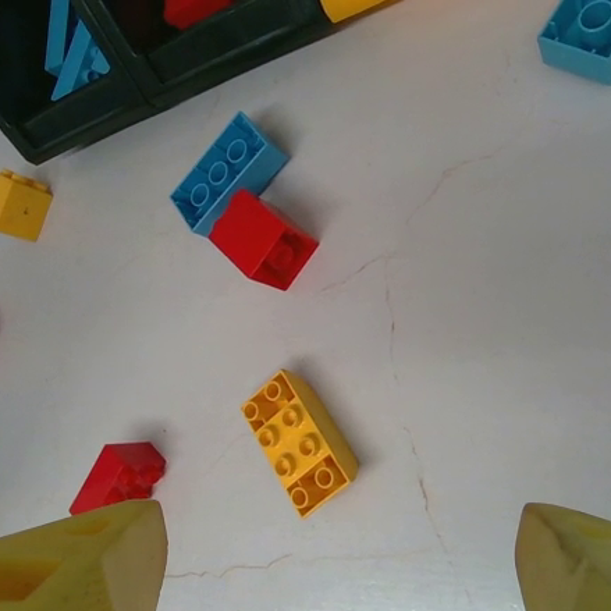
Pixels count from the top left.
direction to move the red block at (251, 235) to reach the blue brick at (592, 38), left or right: right
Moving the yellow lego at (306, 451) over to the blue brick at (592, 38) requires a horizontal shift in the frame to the right.
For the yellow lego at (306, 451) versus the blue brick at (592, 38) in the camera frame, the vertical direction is down.
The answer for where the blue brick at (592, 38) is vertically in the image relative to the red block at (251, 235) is up.
